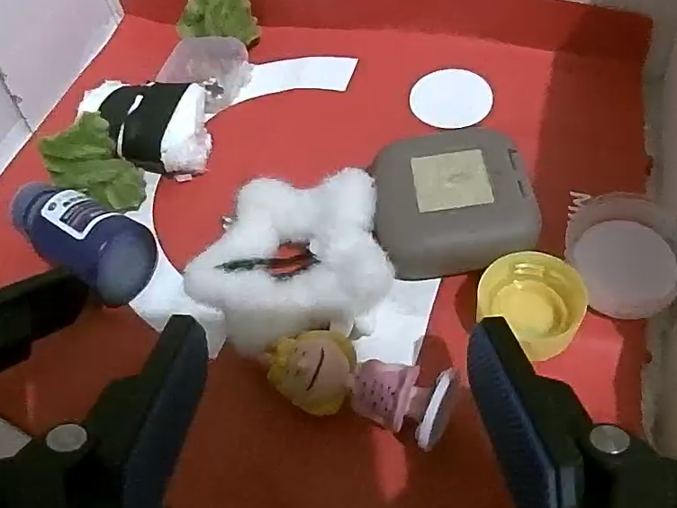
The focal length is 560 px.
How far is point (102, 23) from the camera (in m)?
0.265
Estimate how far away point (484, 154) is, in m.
0.169
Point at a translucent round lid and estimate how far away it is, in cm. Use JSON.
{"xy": [625, 264], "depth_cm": 15.0}
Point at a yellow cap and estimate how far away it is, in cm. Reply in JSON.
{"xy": [532, 301], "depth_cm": 14.7}
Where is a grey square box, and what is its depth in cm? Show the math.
Location: (454, 198)
Edges: (375, 214), (532, 189)
Apparent size = sqrt((532 - 375)^2 + (214 - 189)^2) = 159 px
Physical size: about 4.8 cm
Depth = focal length * physical size / apparent size = 560 * 4.8 / 159 = 16.9 cm
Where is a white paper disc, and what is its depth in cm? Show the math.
Location: (452, 98)
Edges: (409, 98), (493, 98)
Apparent size = 493 - 409 = 84 px
Physical size: about 3.3 cm
Depth = focal length * physical size / apparent size = 560 * 3.3 / 84 = 22.0 cm
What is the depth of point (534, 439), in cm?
7.5
